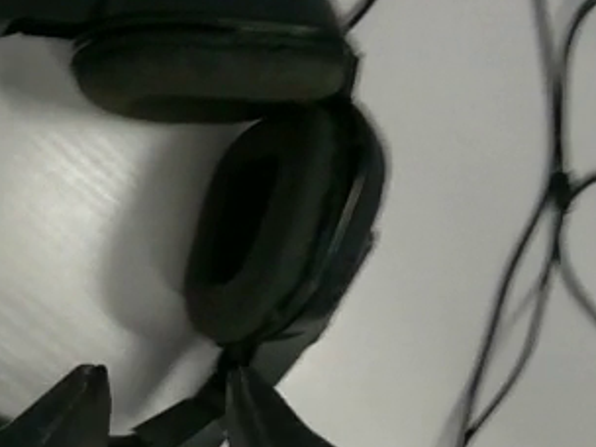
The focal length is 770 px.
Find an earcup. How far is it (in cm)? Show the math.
Position in the image: (153, 73)
Edges: (75, 75), (353, 75)
Size in the image = 353 - 75 = 278 px
Real size ≈ 8.8 cm
Depth = focal length · real size / size in the image = 770 · 8.8 / 278 = 24.4 cm
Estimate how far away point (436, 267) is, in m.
0.36
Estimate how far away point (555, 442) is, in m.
0.41
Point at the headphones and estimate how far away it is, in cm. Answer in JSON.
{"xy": [183, 34], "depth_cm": 21.9}
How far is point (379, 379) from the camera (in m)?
0.35
